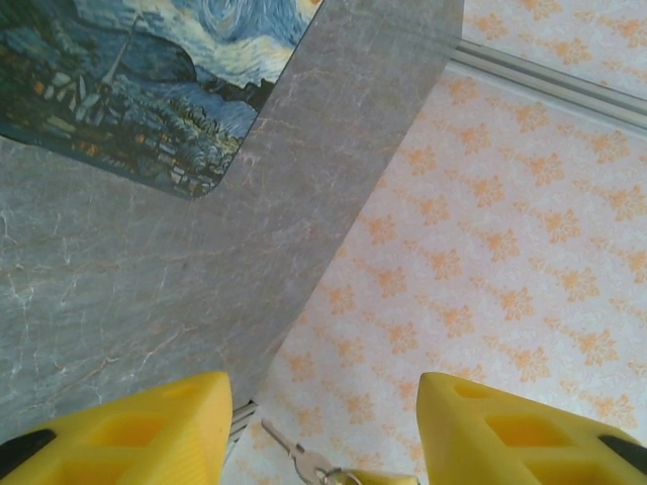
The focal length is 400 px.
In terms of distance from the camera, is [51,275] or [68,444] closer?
[68,444]

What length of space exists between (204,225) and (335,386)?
0.47m

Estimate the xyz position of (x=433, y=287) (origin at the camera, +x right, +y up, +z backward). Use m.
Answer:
(0.192, -0.074, -0.666)

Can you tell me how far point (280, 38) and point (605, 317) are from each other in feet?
2.10

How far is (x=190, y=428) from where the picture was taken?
0.07 meters

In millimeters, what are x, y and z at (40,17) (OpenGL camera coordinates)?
(-66, 54, -94)

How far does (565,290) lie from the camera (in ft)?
1.99

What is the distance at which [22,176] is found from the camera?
182 mm

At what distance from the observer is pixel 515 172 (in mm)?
652

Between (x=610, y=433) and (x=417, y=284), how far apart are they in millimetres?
624

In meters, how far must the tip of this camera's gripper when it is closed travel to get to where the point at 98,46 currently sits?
0.11

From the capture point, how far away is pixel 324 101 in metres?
0.38

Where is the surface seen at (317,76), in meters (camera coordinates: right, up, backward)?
(-0.001, 0.146, -0.347)

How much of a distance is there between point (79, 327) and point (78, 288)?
3.4 centimetres

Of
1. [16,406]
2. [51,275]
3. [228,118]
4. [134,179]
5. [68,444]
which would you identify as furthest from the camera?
[16,406]

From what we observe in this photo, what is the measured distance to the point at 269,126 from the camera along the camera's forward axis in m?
0.33

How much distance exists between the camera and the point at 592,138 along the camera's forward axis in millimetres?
624

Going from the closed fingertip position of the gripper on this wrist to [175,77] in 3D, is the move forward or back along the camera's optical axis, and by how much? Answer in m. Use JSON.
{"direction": "forward", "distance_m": 0.041}

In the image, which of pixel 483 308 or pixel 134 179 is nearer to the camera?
pixel 134 179

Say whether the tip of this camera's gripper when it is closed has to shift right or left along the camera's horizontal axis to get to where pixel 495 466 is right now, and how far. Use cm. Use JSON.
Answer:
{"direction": "right", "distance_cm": 2.4}

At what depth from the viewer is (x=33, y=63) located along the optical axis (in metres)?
0.10

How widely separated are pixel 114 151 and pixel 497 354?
0.64 meters

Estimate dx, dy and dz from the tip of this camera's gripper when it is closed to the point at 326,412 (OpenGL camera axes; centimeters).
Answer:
(1.2, -25.9, -59.5)

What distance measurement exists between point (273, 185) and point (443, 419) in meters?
0.32

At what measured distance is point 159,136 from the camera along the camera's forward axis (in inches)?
5.56

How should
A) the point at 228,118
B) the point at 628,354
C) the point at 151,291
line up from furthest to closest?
the point at 628,354
the point at 151,291
the point at 228,118

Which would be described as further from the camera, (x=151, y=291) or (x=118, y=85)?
(x=151, y=291)
